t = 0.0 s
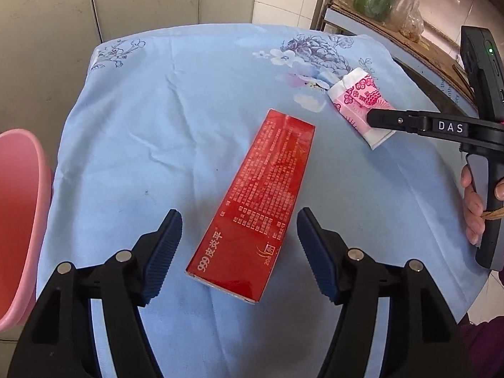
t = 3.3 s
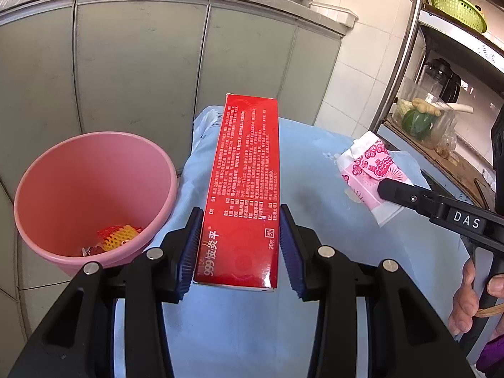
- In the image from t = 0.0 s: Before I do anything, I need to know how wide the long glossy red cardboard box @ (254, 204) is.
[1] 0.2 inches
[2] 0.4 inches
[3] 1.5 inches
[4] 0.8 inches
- 3
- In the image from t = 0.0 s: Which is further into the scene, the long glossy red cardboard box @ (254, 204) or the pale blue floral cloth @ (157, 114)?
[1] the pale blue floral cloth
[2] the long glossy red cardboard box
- 1
